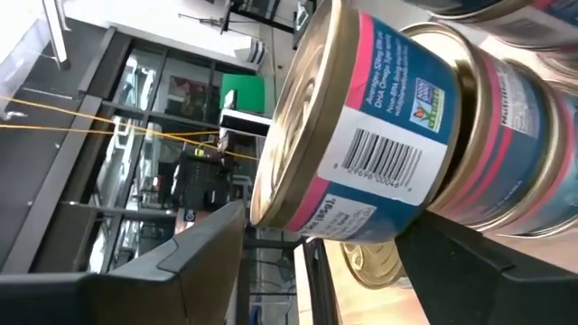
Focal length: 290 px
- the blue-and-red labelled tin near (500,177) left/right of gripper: right
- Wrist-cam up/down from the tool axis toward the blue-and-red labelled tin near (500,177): up
